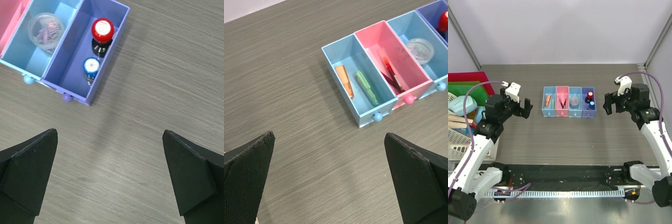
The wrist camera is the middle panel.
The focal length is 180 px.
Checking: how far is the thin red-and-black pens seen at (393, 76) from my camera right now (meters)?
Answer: 0.402
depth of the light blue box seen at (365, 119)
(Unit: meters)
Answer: 0.339
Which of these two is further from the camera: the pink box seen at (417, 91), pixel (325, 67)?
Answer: pixel (325, 67)
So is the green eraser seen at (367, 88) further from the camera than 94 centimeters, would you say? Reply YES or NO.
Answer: NO
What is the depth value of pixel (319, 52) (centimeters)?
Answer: 44.9
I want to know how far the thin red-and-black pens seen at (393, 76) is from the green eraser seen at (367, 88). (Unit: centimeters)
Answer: 7.0
